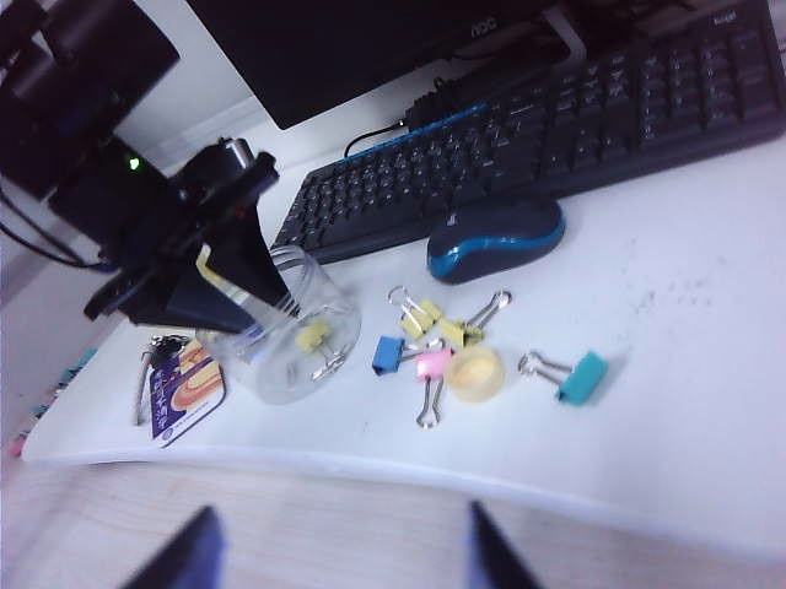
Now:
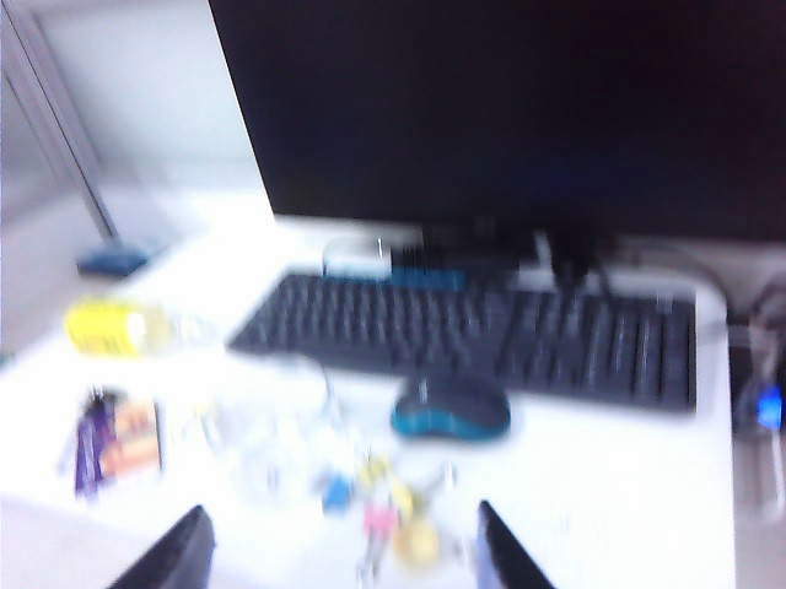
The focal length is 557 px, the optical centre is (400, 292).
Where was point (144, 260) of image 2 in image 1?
hidden
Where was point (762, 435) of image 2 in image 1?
out of view
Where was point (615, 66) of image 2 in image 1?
out of view
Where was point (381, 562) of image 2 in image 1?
[441, 402]
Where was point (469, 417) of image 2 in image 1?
[508, 226]
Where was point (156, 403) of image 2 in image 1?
hidden
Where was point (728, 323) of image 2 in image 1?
out of view
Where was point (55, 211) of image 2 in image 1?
hidden
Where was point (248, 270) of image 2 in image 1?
[280, 194]
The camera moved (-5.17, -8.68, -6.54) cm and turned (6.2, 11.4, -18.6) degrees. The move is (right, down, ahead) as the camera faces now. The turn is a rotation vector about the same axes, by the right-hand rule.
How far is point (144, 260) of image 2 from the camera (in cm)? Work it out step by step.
Match in image 1: hidden, so can't triangulate
Depth by eye: about 91.6 cm
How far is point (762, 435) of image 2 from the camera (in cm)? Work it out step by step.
Match in image 1: out of view, so can't triangulate
Depth by eye: about 47.3 cm
